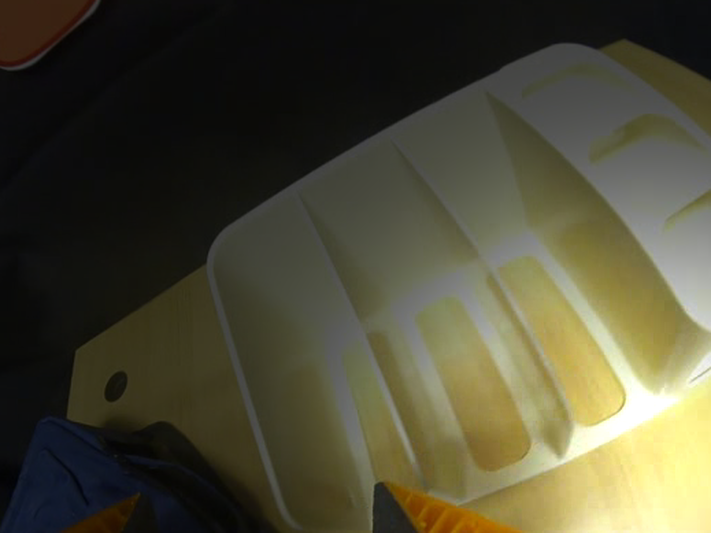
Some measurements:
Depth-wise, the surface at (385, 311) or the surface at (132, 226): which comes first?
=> surface at (385, 311)
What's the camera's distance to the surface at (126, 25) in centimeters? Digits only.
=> 32.4
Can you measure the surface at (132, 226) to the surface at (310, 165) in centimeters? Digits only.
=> 23.9
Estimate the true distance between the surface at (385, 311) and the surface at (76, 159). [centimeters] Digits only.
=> 36.7
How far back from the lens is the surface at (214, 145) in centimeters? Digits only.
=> 47.8
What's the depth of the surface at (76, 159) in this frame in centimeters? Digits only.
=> 40.3
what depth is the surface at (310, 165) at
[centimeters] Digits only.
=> 55.9
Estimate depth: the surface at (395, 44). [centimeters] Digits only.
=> 47.2
